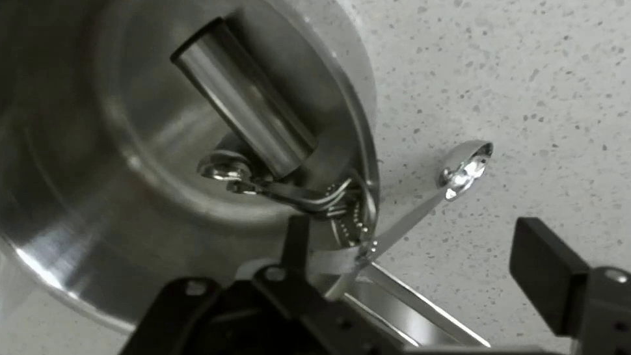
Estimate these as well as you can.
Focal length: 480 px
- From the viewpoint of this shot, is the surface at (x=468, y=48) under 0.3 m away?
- yep
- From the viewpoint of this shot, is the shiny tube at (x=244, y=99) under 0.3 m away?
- yep
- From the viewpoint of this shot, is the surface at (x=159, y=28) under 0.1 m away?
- nope
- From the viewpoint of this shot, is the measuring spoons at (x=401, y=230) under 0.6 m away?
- yep
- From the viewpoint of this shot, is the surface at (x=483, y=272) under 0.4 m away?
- yep
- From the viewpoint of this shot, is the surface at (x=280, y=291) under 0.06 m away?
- nope
